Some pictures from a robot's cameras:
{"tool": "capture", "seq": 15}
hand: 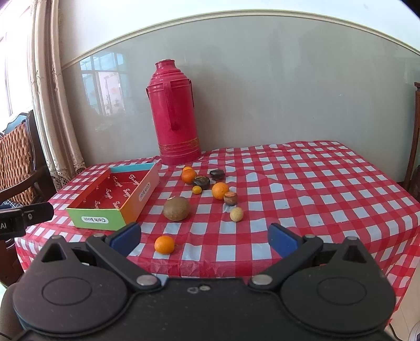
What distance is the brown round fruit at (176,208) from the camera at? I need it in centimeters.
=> Judging by eye, the brown round fruit at (176,208) is 36.9 centimetres from the camera.
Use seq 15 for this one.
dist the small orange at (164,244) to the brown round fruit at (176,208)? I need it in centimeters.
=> The actual distance between the small orange at (164,244) and the brown round fruit at (176,208) is close to 8.6 centimetres.
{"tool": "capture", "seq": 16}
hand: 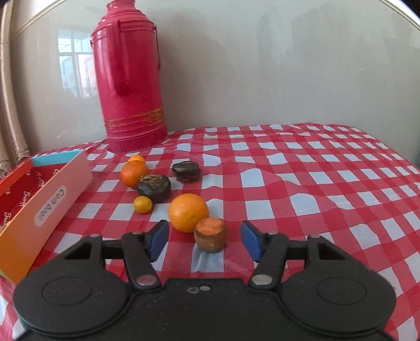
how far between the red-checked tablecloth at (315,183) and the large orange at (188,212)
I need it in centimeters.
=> Straight-line distance, the red-checked tablecloth at (315,183) to the large orange at (188,212): 18.2 centimetres.
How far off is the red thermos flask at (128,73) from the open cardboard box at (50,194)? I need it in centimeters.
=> A straight line from the open cardboard box at (50,194) to the red thermos flask at (128,73) would be 26.1 centimetres long.
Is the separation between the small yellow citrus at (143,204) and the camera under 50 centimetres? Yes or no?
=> yes
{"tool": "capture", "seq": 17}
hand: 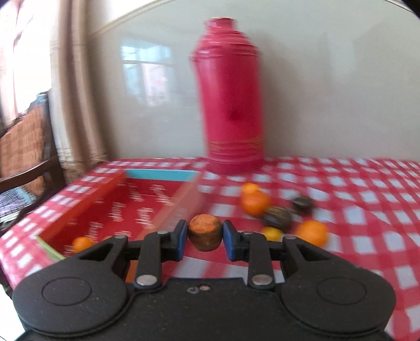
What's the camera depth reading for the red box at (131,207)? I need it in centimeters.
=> The red box at (131,207) lies at roughly 35.0 centimetres from the camera.
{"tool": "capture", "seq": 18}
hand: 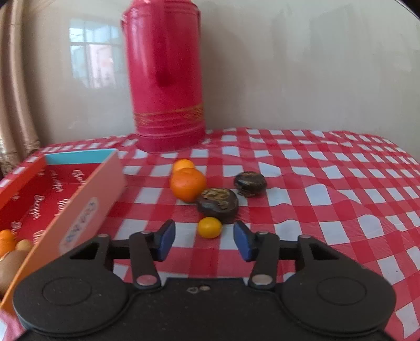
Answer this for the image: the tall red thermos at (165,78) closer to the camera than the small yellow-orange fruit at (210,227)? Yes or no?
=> no
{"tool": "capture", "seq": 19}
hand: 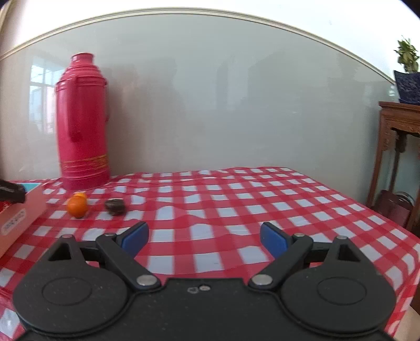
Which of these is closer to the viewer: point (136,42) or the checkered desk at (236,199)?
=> Out of point (136,42) and the checkered desk at (236,199), closest to the camera is the checkered desk at (236,199).
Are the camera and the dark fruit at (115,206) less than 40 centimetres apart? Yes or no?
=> yes
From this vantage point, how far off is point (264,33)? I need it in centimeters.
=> Point (264,33) has a depth from the camera of 51.5 centimetres.
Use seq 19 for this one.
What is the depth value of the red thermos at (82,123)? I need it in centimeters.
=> The camera sees the red thermos at (82,123) at a depth of 38.2 centimetres.
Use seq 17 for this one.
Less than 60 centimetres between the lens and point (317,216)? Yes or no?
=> yes
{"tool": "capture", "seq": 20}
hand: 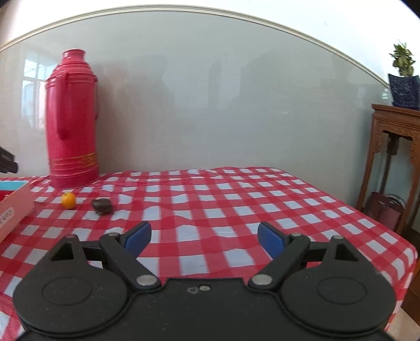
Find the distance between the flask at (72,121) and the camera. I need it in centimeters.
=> The flask at (72,121) lies at roughly 36.4 centimetres from the camera.
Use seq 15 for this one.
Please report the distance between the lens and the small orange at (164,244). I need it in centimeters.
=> The depth at the small orange at (164,244) is 30.0 centimetres.
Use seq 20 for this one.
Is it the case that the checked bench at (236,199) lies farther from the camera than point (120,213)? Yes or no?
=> yes
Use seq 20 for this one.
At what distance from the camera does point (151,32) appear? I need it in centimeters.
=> From the lens, point (151,32) is about 45.6 centimetres away.
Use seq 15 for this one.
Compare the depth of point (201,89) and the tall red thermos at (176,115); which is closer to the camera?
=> From the camera's viewpoint, the closer of point (201,89) and the tall red thermos at (176,115) is the tall red thermos at (176,115).
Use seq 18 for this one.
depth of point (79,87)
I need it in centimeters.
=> Point (79,87) appears at a camera distance of 43.4 centimetres.
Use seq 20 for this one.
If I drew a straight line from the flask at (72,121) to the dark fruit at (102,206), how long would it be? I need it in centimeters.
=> distance from the flask at (72,121) to the dark fruit at (102,206) is roughly 23.6 centimetres
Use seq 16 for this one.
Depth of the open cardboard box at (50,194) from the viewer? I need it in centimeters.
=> From where the picture was taken, the open cardboard box at (50,194) is about 19.1 centimetres away.
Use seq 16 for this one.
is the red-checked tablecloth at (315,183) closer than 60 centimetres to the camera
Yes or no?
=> yes
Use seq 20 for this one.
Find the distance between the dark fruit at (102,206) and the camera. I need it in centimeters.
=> Relative to the camera, the dark fruit at (102,206) sits at a depth of 29.8 centimetres.
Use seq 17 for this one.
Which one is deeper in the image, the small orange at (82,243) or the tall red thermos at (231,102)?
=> Checking the tall red thermos at (231,102) against the small orange at (82,243), the farther from the camera turns out to be the tall red thermos.
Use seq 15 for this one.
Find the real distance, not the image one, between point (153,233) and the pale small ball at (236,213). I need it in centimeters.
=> The segment joining point (153,233) and the pale small ball at (236,213) has a length of 16.4 centimetres.
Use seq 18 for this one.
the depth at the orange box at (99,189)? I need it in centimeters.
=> In camera coordinates, the orange box at (99,189) has a depth of 19.6 centimetres.
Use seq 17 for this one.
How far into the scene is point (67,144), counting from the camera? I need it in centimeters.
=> The range from the camera to point (67,144) is 59.1 centimetres.
